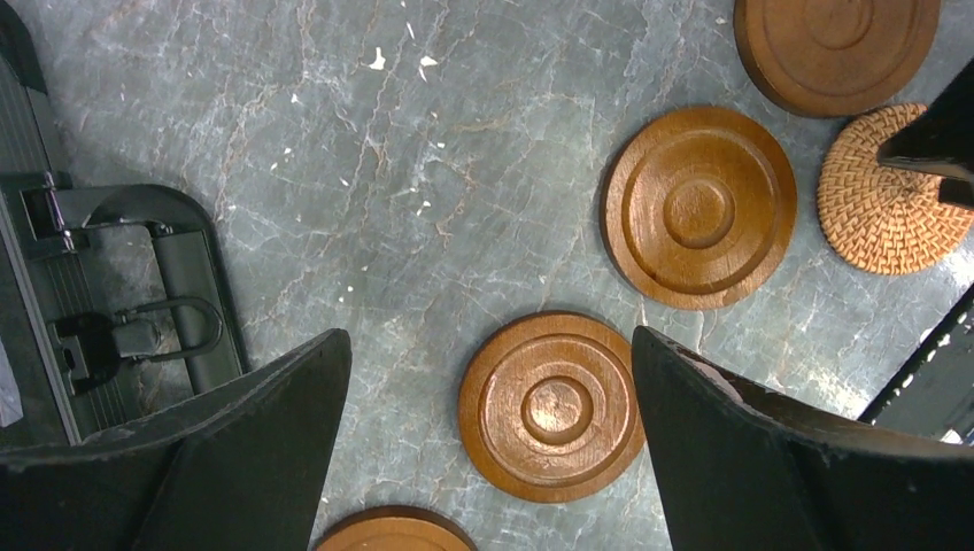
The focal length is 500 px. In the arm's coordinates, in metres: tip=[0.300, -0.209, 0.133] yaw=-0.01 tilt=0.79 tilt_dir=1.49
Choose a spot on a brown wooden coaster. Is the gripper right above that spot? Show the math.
Brown wooden coaster: pixel (701, 195)
Where the gripper would land: (476, 290)
Gap right in the image ≈ 0.124 m
Gap up in the image ≈ 0.050 m
Image right, in the arm's axes = (cos(yaw), sin(yaw)) = (cos(-0.01), sin(-0.01)) = (1.000, -0.010)
Image up, in the arm's axes = (-sin(yaw), cos(yaw)) = (0.010, 1.000)
Move = gap right × image right + gap up × image up = 0.124 × (1.000, -0.010) + 0.050 × (0.010, 1.000) = (0.124, 0.049) m
Goal = tip + move = (0.300, -0.209) + (0.124, 0.049) = (0.424, -0.160) m
Length of the move = √(0.124² + 0.049²) = 0.133 m
Lined up (within 0.02 m)? 0.133 ≥ 0.02, so no
